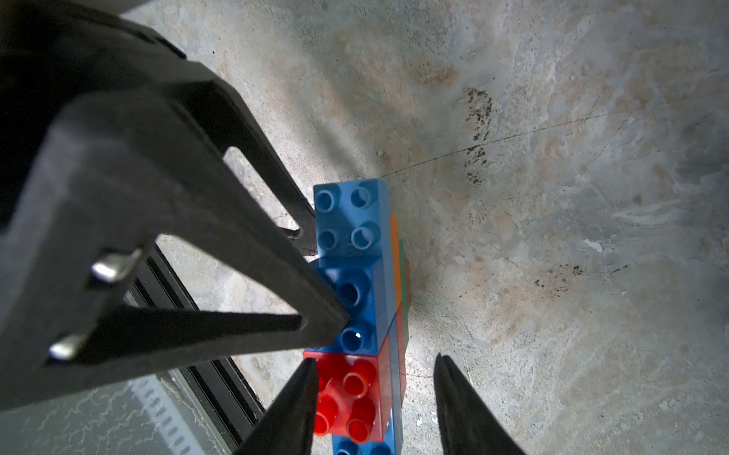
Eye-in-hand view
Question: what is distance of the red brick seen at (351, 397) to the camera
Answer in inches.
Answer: The depth is 3.8 in.

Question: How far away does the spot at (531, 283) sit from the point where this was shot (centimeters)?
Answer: 16.9 cm or so.

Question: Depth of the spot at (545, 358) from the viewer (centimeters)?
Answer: 17.1 cm, roughly.

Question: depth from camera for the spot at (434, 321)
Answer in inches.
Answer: Around 7.4 in.

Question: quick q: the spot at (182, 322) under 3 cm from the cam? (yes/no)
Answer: No.

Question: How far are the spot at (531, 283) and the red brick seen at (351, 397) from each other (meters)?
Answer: roughly 0.136 m

